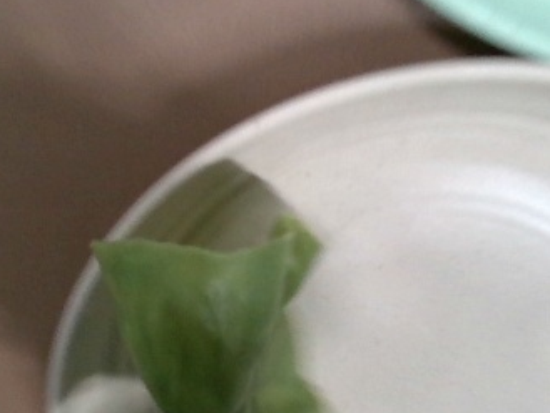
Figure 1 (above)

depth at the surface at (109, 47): 14.7 cm.
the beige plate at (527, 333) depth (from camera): 18.0 cm.
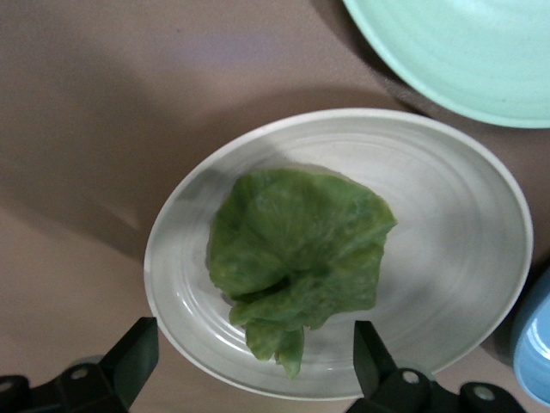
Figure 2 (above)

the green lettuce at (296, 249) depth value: 16.6 cm.
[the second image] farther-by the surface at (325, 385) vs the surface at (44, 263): 4.2 cm.
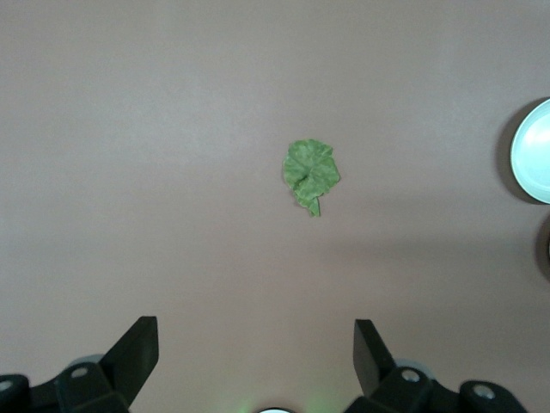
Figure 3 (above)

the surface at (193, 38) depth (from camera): 61.7 cm.
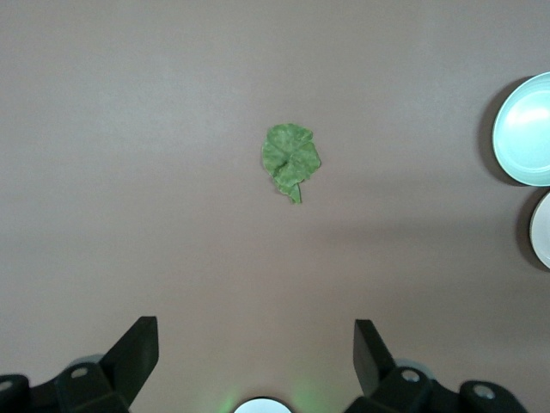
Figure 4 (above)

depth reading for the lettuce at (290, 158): 61.8 cm.
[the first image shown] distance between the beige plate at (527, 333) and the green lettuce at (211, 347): 9.9 cm.
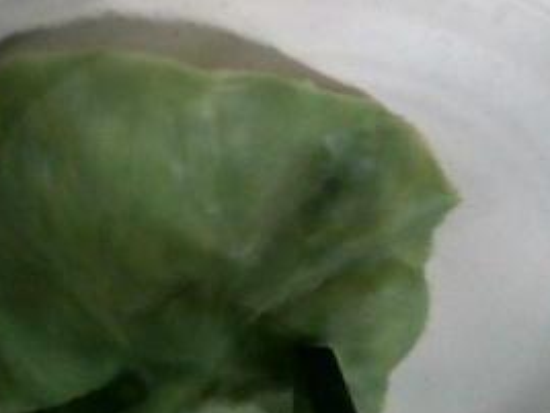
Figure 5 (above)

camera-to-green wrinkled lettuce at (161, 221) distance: 11.9 cm.
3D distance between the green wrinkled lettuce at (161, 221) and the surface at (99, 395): 4.2 cm.
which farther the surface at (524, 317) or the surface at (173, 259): The surface at (524, 317).
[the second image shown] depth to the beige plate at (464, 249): 18.2 cm.
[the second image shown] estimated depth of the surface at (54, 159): 15.6 cm.
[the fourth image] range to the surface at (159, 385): 71.6 cm.
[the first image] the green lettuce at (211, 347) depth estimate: 12.7 cm.
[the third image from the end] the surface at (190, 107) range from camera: 63.6 cm.
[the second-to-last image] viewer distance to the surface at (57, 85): 59.9 cm.
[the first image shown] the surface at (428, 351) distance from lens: 17.8 cm.
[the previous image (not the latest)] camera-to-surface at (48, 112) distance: 60.8 cm.
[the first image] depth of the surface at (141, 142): 15.7 cm.
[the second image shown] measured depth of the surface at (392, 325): 21.5 cm.
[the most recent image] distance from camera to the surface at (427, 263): 15.0 cm.
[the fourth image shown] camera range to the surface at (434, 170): 62.2 cm.
